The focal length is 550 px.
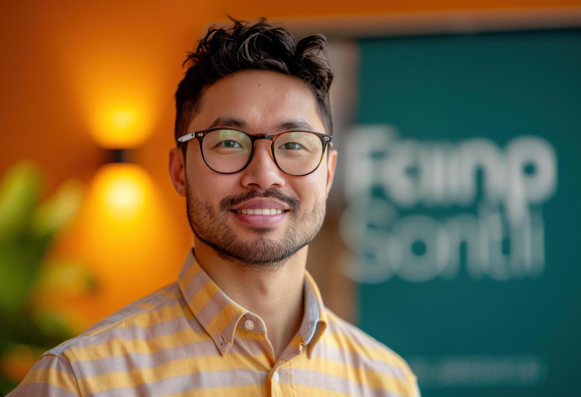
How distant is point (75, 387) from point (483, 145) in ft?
8.47

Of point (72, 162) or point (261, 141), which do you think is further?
point (72, 162)

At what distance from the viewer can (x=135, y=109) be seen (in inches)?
131

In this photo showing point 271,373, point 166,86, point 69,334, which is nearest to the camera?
point 271,373

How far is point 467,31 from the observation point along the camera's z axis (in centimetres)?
308

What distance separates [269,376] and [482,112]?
2345 mm

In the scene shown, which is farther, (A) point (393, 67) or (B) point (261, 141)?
(A) point (393, 67)

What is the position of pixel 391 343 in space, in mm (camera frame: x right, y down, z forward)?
(555, 794, 3002)

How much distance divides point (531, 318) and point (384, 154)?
1200 millimetres

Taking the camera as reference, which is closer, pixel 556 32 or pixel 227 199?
pixel 227 199

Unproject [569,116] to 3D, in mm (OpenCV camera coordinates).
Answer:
(1561, -459, 3066)

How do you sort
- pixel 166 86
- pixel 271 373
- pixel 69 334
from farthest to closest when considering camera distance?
pixel 166 86
pixel 69 334
pixel 271 373

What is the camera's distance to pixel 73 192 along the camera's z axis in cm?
314

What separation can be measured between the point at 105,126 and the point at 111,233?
65cm

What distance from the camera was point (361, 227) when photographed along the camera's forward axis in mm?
3066

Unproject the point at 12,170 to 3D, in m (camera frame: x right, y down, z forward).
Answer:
(-1.61, -0.16, 3.18)

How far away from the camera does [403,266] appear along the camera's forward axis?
120 inches

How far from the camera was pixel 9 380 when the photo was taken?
275 cm

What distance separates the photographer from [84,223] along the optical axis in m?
3.28

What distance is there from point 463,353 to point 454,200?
835mm

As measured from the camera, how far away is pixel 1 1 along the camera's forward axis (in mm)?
3357

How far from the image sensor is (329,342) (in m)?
1.43

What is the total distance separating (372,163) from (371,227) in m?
0.36
